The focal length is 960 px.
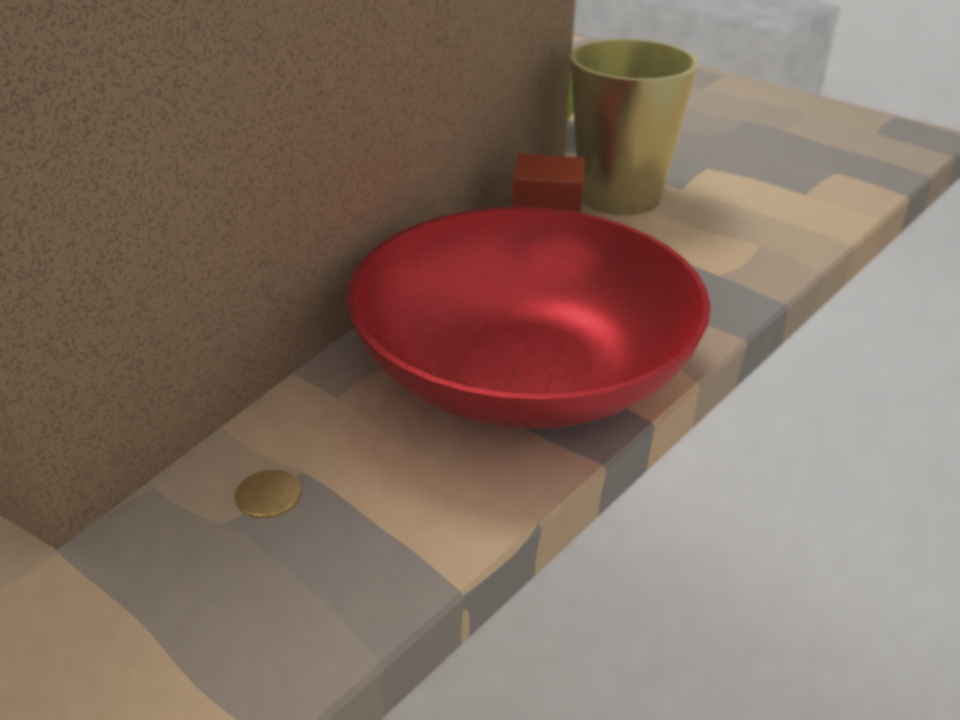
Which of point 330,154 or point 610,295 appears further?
point 610,295

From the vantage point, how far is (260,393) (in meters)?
0.43

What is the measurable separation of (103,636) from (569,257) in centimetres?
28.1

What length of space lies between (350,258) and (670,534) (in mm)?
1164

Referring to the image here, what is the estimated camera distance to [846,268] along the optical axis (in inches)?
21.82

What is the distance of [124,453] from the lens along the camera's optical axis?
1.207 ft

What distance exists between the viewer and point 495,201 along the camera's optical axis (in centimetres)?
56.3

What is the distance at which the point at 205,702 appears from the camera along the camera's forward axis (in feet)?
0.99

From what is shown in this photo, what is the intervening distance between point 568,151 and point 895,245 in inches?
74.46

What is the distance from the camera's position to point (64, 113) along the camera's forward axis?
0.977ft

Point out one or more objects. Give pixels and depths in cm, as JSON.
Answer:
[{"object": "cup", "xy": [628, 119], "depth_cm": 53.5}, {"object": "bowl", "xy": [528, 314], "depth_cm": 48.0}]

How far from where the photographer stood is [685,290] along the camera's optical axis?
44.2cm

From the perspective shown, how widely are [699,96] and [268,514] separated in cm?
52.5

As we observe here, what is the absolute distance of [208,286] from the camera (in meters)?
0.38

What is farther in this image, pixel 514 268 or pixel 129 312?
pixel 514 268

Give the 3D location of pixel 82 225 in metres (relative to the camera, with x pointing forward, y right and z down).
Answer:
(0.317, -0.132, -0.045)

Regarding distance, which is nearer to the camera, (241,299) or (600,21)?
(241,299)

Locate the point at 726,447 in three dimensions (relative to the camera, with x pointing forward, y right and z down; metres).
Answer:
(1.685, 0.434, 0.154)
